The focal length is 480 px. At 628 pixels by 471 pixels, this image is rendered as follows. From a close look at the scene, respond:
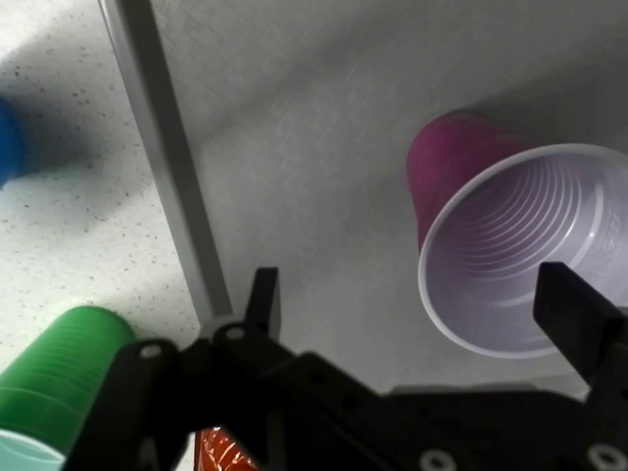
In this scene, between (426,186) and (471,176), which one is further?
(426,186)

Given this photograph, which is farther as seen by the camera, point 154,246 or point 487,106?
point 154,246

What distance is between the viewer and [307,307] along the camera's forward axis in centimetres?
33.5

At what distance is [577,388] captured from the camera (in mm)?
373

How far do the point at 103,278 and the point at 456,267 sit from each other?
23.3 cm

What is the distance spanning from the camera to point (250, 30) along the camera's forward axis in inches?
9.89

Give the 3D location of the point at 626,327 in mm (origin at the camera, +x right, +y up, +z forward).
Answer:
(72, -21, 110)

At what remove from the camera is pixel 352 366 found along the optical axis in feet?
1.184

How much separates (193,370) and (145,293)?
23.7 centimetres

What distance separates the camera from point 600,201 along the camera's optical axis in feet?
0.662

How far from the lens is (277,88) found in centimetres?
26.5

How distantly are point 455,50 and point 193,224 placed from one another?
0.181 metres

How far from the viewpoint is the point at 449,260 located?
0.226 metres

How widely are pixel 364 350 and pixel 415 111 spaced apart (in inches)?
6.98

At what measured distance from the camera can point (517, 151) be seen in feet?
0.543

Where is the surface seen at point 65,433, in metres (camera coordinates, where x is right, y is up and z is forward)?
(-0.126, -0.101, 0.245)

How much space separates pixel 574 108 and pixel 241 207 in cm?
20.4

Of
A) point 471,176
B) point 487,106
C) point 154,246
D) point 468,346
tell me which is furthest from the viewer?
point 154,246

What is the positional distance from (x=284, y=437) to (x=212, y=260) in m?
0.226

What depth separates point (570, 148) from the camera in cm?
15.8

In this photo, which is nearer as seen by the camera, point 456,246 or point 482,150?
point 482,150

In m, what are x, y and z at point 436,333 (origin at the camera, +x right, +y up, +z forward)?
(0.089, -0.071, 0.347)

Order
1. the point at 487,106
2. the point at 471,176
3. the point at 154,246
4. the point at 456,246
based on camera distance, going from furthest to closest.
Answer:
1. the point at 154,246
2. the point at 487,106
3. the point at 456,246
4. the point at 471,176
